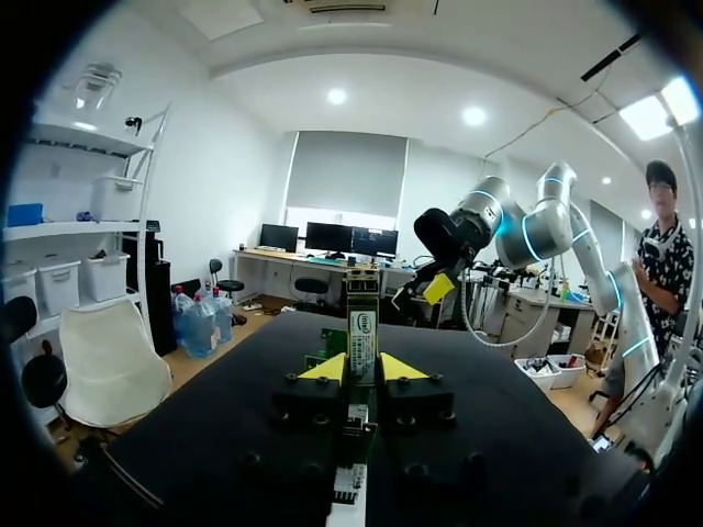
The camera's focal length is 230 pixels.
Question: At what distance from the camera does the surface at x=188, y=302 appear?
Answer: about 1.5 meters

Question: How much is the distance from the surface at x=181, y=204 to the surface at x=469, y=146?
Answer: about 3.5 meters

Question: i need the depth for the surface at x=181, y=204
Answer: about 1.6 meters

Question: Q: distance between the surface at x=310, y=217 and the surface at x=540, y=270?
Answer: about 3.4 meters

Question: How far back from the lens is the surface at x=469, y=146?
Answer: about 2.7 meters

Question: dist the surface at x=312, y=194 to the surface at x=494, y=434?
Answer: about 3.3 meters

Question: Camera distance of the surface at x=310, y=217?
Answer: about 3.2 meters

Question: What's the distance from my viewpoint to the surface at x=312, y=194?
Answer: about 3.1 meters

